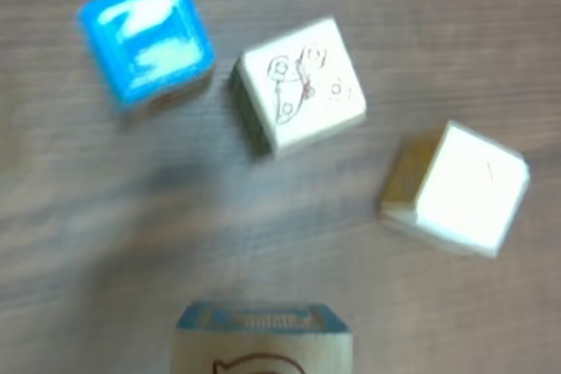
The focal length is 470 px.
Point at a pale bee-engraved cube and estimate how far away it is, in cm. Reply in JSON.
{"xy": [296, 73], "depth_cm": 13.4}
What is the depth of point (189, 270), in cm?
16.6
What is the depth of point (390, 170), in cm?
17.2
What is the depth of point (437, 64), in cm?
17.0
